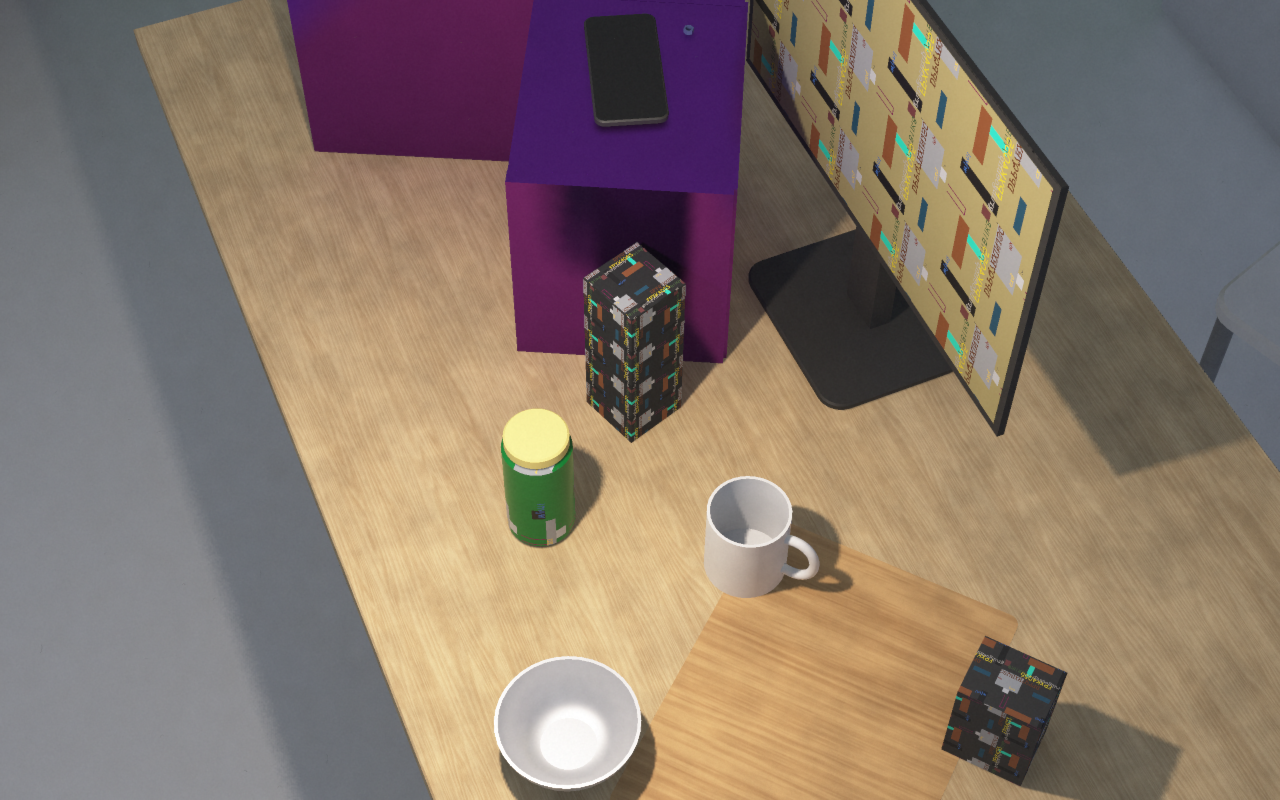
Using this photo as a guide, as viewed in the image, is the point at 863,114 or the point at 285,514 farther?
the point at 285,514

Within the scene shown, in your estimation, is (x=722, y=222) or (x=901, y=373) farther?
(x=901, y=373)

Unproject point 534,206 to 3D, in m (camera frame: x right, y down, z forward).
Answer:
(-0.104, -0.191, 1.939)

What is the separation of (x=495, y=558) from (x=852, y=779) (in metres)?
0.420

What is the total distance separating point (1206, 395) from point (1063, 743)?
460 millimetres

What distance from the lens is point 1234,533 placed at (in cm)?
199.2

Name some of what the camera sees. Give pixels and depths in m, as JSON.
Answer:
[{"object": "box", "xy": [1003, 710], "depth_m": 1.740}, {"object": "monitor", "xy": [910, 203], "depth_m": 1.901}]

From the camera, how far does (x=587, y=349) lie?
2.009 metres

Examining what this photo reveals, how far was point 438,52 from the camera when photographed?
7.088 feet

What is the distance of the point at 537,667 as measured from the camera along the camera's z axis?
184.1 cm

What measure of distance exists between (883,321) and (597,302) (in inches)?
14.58

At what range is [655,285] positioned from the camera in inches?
75.45

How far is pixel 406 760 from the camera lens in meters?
2.737

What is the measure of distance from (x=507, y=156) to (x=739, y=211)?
0.916 ft

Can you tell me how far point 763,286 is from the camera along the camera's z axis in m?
2.171

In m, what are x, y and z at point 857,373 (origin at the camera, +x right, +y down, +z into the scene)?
(0.233, -0.028, 2.099)

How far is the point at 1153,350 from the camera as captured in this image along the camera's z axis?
2.133 m
